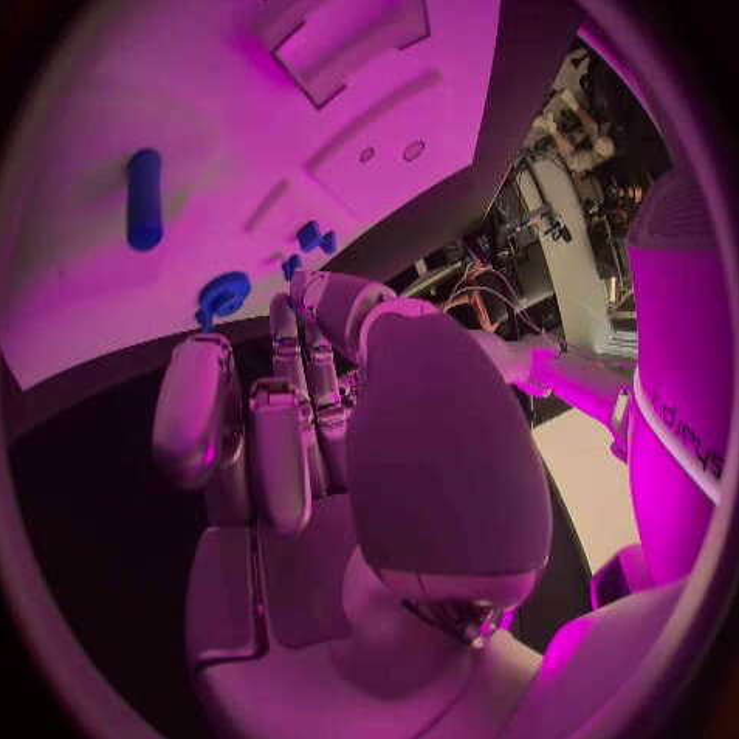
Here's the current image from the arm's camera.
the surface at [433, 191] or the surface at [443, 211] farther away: surface at [443, 211]
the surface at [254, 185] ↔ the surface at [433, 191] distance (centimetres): 23
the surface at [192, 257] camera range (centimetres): 12
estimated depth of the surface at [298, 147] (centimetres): 10
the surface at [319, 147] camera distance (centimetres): 11
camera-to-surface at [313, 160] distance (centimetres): 12
